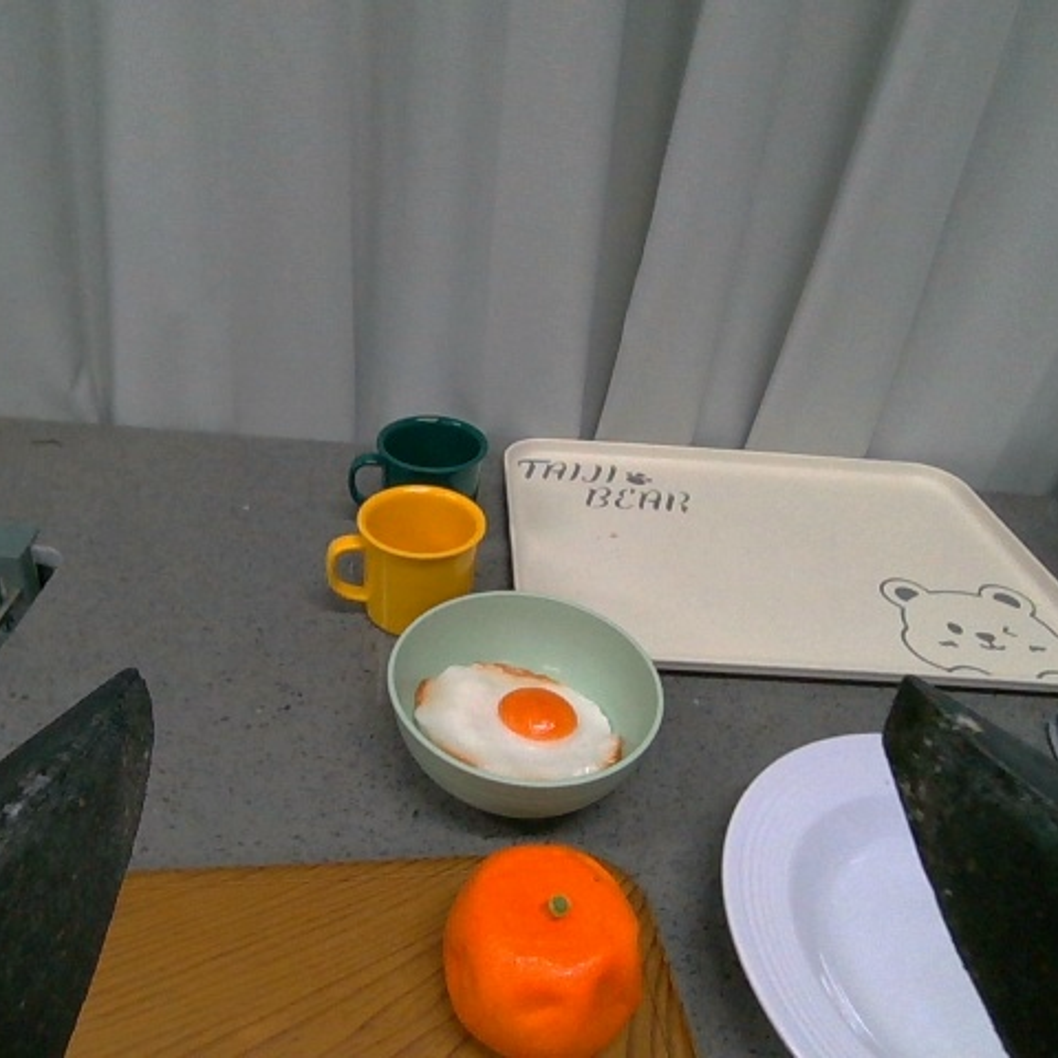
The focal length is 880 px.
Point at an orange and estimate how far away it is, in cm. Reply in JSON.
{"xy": [543, 964], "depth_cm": 29.8}
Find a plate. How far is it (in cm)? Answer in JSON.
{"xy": [845, 948], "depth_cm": 37.4}
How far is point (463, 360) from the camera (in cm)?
70.9
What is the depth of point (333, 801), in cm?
43.3
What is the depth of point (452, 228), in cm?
64.9
